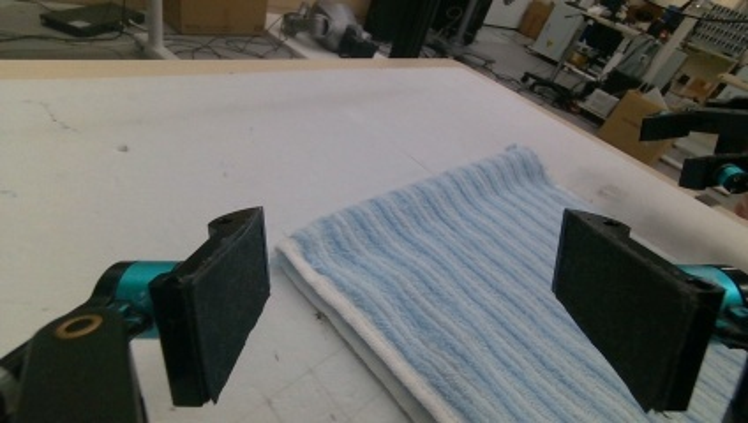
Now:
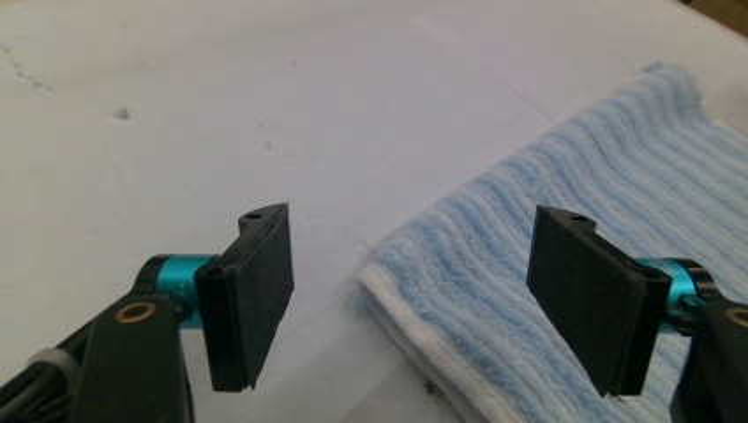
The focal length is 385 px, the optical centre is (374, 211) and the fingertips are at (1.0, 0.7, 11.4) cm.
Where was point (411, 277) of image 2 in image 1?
[311, 247]
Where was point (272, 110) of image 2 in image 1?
[231, 155]
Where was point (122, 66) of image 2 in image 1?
[126, 121]
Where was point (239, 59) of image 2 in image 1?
[211, 123]
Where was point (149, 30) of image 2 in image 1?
[147, 101]
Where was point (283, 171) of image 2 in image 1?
[234, 191]
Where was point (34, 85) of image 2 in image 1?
[63, 127]
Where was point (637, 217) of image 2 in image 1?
[483, 233]
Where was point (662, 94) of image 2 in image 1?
[513, 163]
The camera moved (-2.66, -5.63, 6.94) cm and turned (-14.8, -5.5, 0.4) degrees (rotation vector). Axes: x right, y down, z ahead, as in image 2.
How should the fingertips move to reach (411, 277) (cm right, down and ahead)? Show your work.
Same point in image 1: (311, 247)
Lens distortion: small
Without the rotation = (311, 247) rotated by (14.8, 5.5, -0.4) degrees = (348, 147)
Parallax in y = 147 - 277 = -130 px
Pixels from centre = 147 - 211 = -64 px
Depth = (focal length · move down - pixels from centre · move ahead) / parallax = (385 · (-5.63) - (-64) · 6.94) / (-130) = (-2167.55 - (-444.16)) / (-130) = -1723.39 / (-130) = 13.3 cm
Right of the camera = (x - centre x) · depth / focal length = (411 - 374) · 13.3 / 385 = 1.3 cm
Down from the camera = (y - centre y) · depth / focal length = (277 - 211) · 13.3 / 385 = 2.3 cm
Offset = (right, down, depth) - fingertips = (1.3, 2.3, 13.3) - (1.0, 0.7, 11.4) = (0.3, 1.6, 1.9) cm
Between the fingers? no
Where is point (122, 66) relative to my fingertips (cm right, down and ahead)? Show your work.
Same point in image 1: (126, 121)
Lens distortion: small
Without the rotation = (126, 121) rotated by (14.8, 5.5, -0.4) degrees = (154, 17)
Parallax in y = 17 - 66 = -49 px
Pixels from centre = 17 - 211 = -194 px
Depth = (focal length · move down - pixels from centre · move ahead) / parallax = (385 · (-5.63) - (-194) · 6.94) / (-49) = (-2167.55 - (-1346.36)) / (-49) = -821.19 / (-49) = 16.8 cm
Right of the camera ≈ -11.2 cm
Down from the camera ≈ -6.4 cm
Offset = (right, down, depth) - fingertips = (-11.2, -6.4, 16.8) - (1.0, 0.7, 11.4) = (-12.2, -7.1, 5.4) cm
Between the fingers? no
